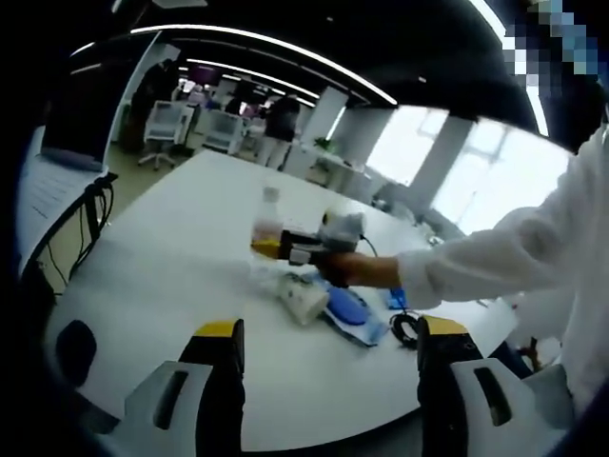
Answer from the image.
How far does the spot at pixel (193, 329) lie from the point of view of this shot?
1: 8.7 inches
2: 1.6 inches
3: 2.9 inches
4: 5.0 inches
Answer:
1
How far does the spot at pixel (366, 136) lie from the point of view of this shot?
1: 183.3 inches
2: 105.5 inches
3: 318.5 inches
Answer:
1
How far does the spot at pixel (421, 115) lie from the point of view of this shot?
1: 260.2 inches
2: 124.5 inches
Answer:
2
